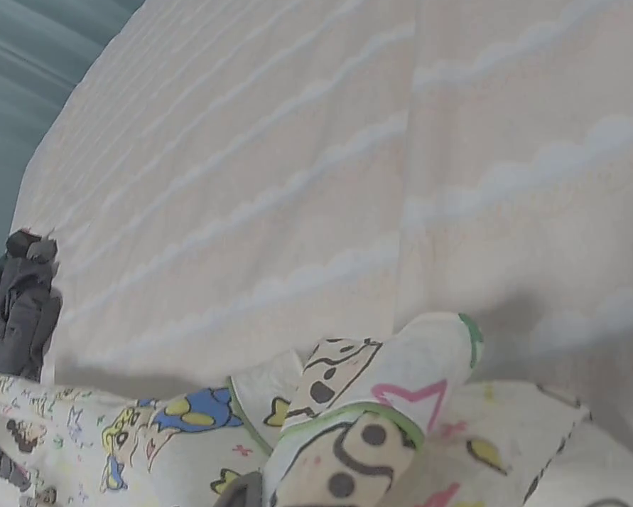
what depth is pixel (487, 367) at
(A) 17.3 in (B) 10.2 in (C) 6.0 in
C
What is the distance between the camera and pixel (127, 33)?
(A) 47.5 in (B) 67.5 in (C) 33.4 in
C
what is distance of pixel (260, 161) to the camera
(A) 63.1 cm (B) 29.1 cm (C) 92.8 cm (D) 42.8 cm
B
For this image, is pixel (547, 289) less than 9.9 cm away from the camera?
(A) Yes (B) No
B
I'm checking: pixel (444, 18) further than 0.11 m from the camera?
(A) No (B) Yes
B
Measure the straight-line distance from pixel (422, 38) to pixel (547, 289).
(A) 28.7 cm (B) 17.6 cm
B
